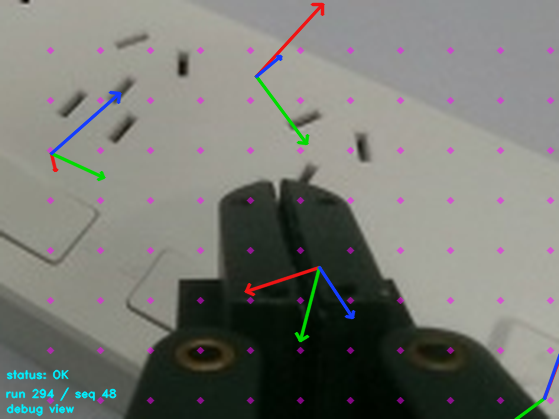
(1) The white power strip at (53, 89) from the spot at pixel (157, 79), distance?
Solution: About 0.023 meters apart.
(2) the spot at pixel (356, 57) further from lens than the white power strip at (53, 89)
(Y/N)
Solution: Y
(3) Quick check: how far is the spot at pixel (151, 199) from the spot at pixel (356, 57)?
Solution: 0.093 meters
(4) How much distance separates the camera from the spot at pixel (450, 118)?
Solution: The spot at pixel (450, 118) sits about 0.159 meters away.
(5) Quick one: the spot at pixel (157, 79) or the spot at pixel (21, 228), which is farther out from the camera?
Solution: That's the spot at pixel (157, 79).
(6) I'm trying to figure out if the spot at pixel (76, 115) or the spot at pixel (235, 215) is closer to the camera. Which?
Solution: The spot at pixel (235, 215) is nearer the lens.
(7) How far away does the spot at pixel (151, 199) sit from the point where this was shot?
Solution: Its depth is about 0.135 meters.
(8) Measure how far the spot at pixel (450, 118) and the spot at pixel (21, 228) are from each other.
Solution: It's about 0.094 meters.
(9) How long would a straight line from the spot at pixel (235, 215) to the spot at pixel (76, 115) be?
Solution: About 0.063 meters apart.
